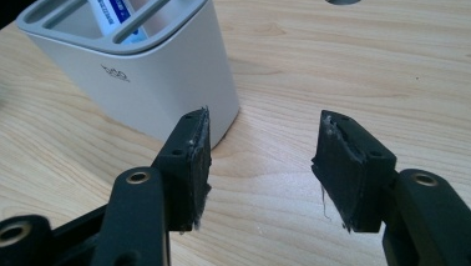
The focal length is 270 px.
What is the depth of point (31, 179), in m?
0.253
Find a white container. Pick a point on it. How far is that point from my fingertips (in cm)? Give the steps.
Where the fingertips would meet: pixel (263, 138), depth ≈ 11.2 cm
White container: pixel (156, 78), depth ≈ 15.6 cm
Forward = object depth - fingertip depth = 15.6 - 11.2 = 4.4 cm
Right of the fingertips ≈ -5.8 cm
Down from the fingertips ≈ -3.2 cm
Straight-line distance = √(forward² + right² + down²) = √(4.4² + (-5.8)² + (-3.2)²) = 8.0 cm
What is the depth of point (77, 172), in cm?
24.7
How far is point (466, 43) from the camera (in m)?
0.247
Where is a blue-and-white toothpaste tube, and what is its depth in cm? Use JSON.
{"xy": [110, 4], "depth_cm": 17.9}
